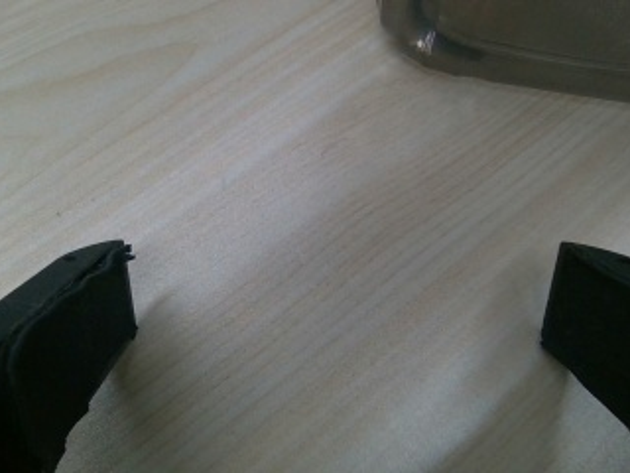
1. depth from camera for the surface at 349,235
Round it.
11 centimetres
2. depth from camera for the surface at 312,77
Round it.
13 centimetres
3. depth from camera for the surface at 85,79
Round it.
13 centimetres
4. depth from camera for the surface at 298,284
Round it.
10 centimetres
